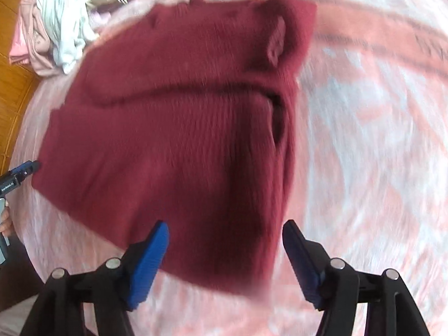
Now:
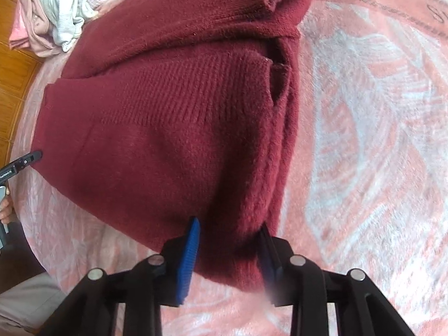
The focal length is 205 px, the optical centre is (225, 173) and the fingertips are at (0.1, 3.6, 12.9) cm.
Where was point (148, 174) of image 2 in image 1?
[163, 204]
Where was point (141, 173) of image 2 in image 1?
[155, 202]
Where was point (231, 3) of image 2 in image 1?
[236, 52]
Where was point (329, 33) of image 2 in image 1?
[323, 82]
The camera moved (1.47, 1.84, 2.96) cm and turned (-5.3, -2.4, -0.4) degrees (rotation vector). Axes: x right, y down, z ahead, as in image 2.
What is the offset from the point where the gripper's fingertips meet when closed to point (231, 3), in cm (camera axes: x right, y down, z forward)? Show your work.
In image 1: (236, 52)
Lens distortion: too large to triangulate
Estimated depth ≈ 14.9 cm
Right of the camera ≈ 0.6 cm
Down from the camera ≈ -16.6 cm
Offset = (right, down, depth) − fingertips = (0.6, -16.6, 14.9) − (0.1, 3.6, 12.9) = (0.5, -20.2, 2.0) cm
Would closing now pinch that exact spot? no
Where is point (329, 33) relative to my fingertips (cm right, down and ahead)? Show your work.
In image 1: (323, 82)
Lens distortion: too large to triangulate
Estimated depth ≈ 13.6 cm
Right of the camera ≈ 9.4 cm
Down from the camera ≈ -12.8 cm
Offset = (right, down, depth) − fingertips = (9.4, -12.8, 13.6) − (0.1, 3.6, 12.9) = (9.3, -16.4, 0.7) cm
Would closing now pinch that exact spot? no
